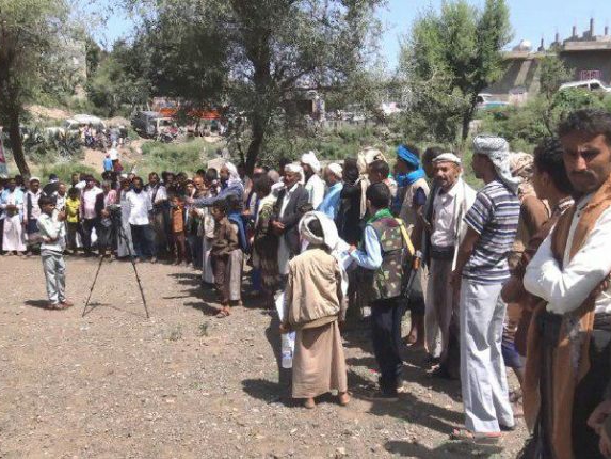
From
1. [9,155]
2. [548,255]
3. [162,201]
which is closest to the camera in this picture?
[548,255]

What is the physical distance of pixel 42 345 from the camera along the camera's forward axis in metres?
7.08

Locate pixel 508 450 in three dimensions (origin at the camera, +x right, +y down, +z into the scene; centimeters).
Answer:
(130, 142, 429)

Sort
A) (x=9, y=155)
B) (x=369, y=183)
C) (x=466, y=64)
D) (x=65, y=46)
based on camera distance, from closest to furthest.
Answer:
(x=369, y=183)
(x=65, y=46)
(x=9, y=155)
(x=466, y=64)

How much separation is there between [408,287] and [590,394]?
2.68 metres

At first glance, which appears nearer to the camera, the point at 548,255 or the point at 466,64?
the point at 548,255

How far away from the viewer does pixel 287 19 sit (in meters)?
10.6

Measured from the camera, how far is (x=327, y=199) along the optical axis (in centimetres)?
757

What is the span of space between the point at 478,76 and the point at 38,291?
31.0 metres

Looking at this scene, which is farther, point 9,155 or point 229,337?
point 9,155

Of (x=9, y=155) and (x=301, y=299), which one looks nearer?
(x=301, y=299)

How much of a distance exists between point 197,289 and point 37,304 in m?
2.16

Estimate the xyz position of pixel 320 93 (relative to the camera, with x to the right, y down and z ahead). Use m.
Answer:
(0.26, -2.36, 11.62)

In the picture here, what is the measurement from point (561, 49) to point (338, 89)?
44.7 meters

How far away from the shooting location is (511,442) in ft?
14.4

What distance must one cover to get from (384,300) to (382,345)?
35cm

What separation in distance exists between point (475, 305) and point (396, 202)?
309 centimetres

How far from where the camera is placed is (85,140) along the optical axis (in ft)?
117

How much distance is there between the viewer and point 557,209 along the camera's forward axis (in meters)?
3.66

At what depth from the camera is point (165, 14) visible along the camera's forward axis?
423 inches

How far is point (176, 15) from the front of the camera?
1064 cm

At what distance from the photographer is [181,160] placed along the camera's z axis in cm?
3327

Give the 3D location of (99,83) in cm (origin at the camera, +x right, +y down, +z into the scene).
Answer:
(-1554, -1099, 5053)
